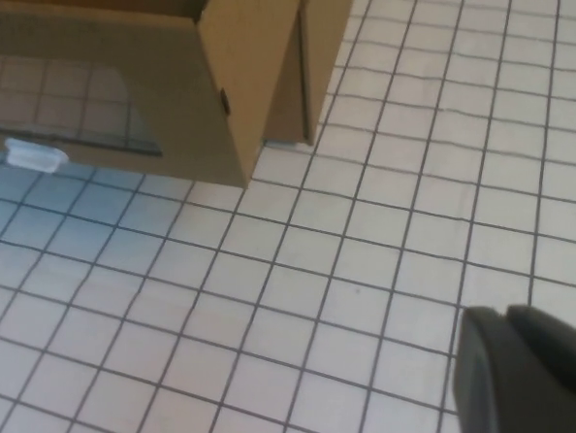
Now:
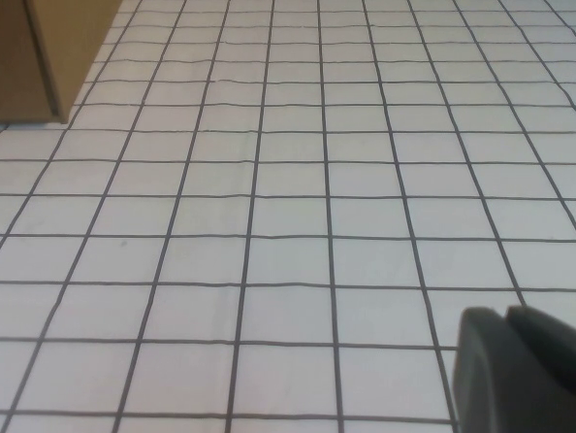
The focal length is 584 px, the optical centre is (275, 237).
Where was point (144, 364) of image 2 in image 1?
[372, 409]
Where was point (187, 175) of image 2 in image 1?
[410, 226]
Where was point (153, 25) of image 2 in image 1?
[389, 19]
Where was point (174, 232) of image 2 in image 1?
[397, 288]
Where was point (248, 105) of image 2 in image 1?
[472, 147]
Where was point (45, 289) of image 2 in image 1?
[302, 323]
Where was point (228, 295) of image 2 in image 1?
[438, 363]
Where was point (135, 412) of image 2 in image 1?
out of view
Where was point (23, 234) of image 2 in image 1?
[285, 265]
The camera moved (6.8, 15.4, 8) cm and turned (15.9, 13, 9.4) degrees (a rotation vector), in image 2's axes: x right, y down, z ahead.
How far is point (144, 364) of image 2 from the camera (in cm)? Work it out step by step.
In image 1: (372, 409)
Lens distortion: small
Without the rotation = (372, 409) rotated by (-15.9, -13, -9.4) degrees = (286, 591)
Shift in y = 591 - 364 = 227 px
Pixels from centre = 591 - 237 = 354 px
Depth = (focal length * move down - pixels from centre * move ahead) / shift = (584 * 15.4 - 354 * 8) / 227 = (8993.6 - 2832) / 227 = 6161.6 / 227 = 27.1 cm
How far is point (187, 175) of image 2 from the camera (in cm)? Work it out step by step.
In image 1: (410, 226)
Lens distortion: small
Without the rotation = (410, 226) rotated by (-15.9, -13, -9.4) degrees = (287, 378)
Shift in y = 378 - 175 = 203 px
Pixels from centre = 378 - 237 = 141 px
Depth = (focal length * move down - pixels from centre * move ahead) / shift = (584 * 15.4 - 141 * 8) / 203 = (8993.6 - 1128) / 203 = 7865.6 / 203 = 38.7 cm
